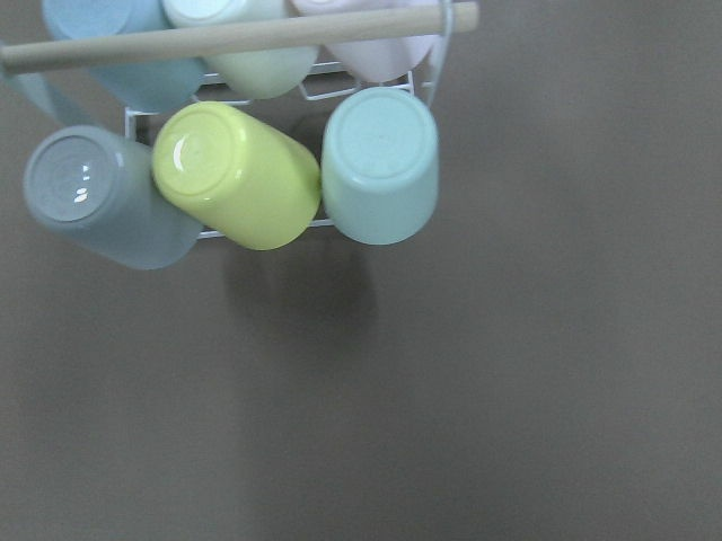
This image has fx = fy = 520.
Point (624,366) sits 408 mm from the camera.
In camera coordinates, point (543,440) has a depth of 402 mm.
Point (503,202) sits 424 mm from the camera.
In camera coordinates, point (267,45) has a depth of 276 mm.
From where the picture was taken, point (385,170) is about 265 mm away.
Looking through the camera, point (201,178) is about 264 mm away.
Point (339,263) appears at a camera distance of 418 mm.
